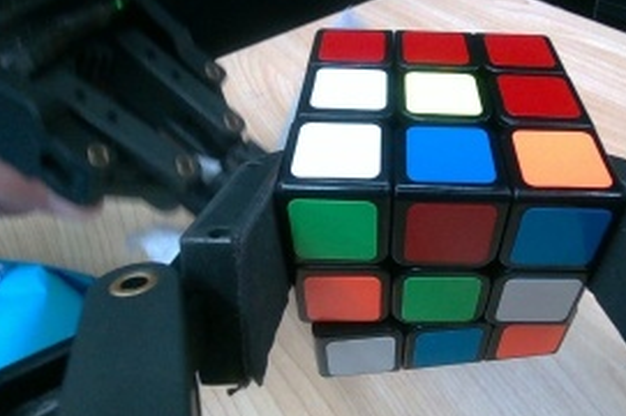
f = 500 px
<question>I'm curious how wide the cube at (x=442, y=176) is.
a. 2 in b. 1 in c. 3 in</question>
<answer>a</answer>
<question>What's the range from the camera to the cube at (x=442, y=176)?
a. 3 in b. 2 in</question>
<answer>a</answer>
